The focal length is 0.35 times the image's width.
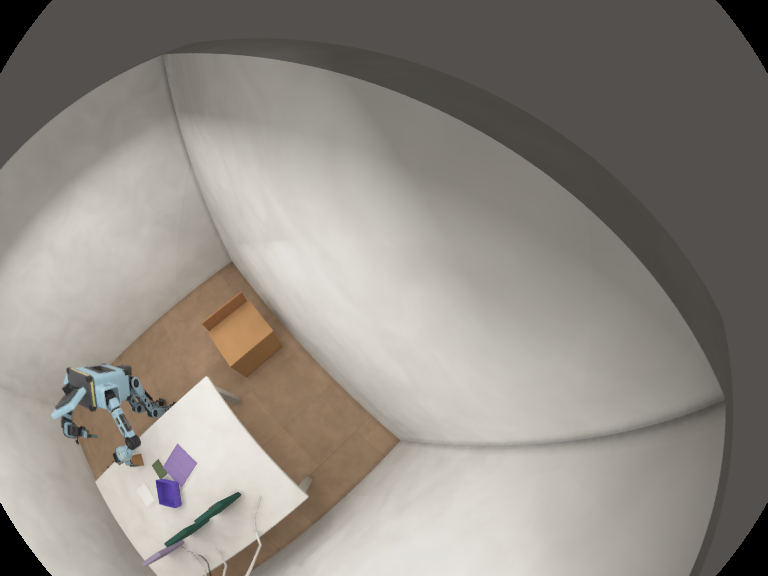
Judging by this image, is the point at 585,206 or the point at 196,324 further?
the point at 196,324

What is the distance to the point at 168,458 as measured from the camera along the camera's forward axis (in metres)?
1.208

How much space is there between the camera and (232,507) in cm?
116.6

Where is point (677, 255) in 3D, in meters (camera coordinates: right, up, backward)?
(0.550, 0.061, -0.272)

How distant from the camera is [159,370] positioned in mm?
2130

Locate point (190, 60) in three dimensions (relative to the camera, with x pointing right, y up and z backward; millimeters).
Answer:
(-884, 1039, -649)

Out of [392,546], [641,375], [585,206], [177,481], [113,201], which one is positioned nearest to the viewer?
[585,206]

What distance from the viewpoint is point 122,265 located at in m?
1.657

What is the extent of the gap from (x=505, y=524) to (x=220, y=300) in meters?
3.225

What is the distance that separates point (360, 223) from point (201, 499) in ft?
7.006

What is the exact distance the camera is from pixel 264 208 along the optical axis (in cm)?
97.1

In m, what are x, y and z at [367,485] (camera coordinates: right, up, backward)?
(-0.134, -1.609, -1.741)

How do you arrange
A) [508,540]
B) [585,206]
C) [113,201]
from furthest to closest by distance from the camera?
1. [113,201]
2. [508,540]
3. [585,206]

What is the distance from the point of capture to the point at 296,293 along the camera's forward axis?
4.584ft

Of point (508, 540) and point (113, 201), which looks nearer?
point (508, 540)

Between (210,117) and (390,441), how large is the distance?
279.6 centimetres

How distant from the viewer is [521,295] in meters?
0.387

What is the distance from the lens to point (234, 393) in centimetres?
223.5

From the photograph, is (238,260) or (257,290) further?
(257,290)

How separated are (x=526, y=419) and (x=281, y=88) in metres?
1.024

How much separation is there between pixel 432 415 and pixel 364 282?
2.404 feet

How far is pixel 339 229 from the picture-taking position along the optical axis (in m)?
0.660

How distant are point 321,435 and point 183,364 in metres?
1.704
